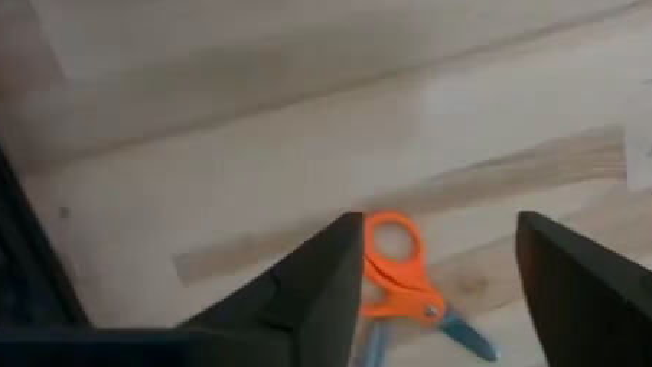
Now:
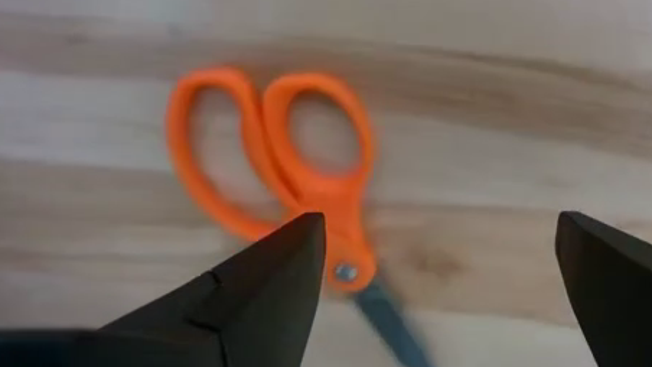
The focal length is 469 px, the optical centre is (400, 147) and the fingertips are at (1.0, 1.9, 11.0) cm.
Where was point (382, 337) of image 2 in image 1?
[462, 344]
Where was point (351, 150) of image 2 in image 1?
[410, 244]
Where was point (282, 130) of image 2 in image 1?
[371, 247]
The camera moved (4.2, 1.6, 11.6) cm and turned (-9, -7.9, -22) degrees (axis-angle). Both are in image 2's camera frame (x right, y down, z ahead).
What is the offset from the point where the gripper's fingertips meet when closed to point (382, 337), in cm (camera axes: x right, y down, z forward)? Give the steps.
Match in image 1: (462, 344)
Lens distortion: small
Corrected for the turn = (462, 344) rotated by (9, 7.9, 22) degrees = (460, 286)
Disparity in x = 460 - 382 = 78 px
Pixels from centre = 460 - 400 = 60 px
Depth = (focal length * move right - pixels from centre * move ahead) / disparity = (469 * 4.2 - 60 * 11.6) / 78 = (1969.8 - 696) / 78 = 1273.8 / 78 = 16.3 cm
Right of the camera = (x - centre x) * depth / focal length = (382 - 400) * 16.3 / 469 = -0.6 cm
Down from the camera = (y - centre y) * depth / focal length = (337 - 147) * 16.3 / 469 = 6.6 cm
Offset = (right, down, depth) - fingertips = (-0.6, 6.6, 16.3) - (1.0, 1.9, 11.0) = (-1.6, 4.7, 5.3) cm
Would the fingertips close on that exact spot? no
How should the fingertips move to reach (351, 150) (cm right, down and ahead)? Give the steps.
Match in image 1: (410, 244)
Lens distortion: small
Corrected for the turn = (410, 244) rotated by (9, 7.9, 22) degrees = (450, 180)
Disparity in x = 450 - 351 = 99 px
Pixels from centre = 450 - 400 = 50 px
Depth = (focal length * move right - pixels from centre * move ahead) / disparity = (469 * 4.2 - 50 * 11.6) / 99 = (1969.8 - 580) / 99 = 1389.8 / 99 = 14.0 cm
Right of the camera = (x - centre x) * depth / focal length = (351 - 400) * 14.0 / 469 = -1.5 cm
Down from the camera = (y - centre y) * depth / focal length = (150 - 147) * 14.0 / 469 = 0.1 cm
Offset = (right, down, depth) - fingertips = (-1.5, 0.1, 14.0) - (1.0, 1.9, 11.0) = (-2.5, -1.8, 3.0) cm
Would the fingertips close on that exact spot? no
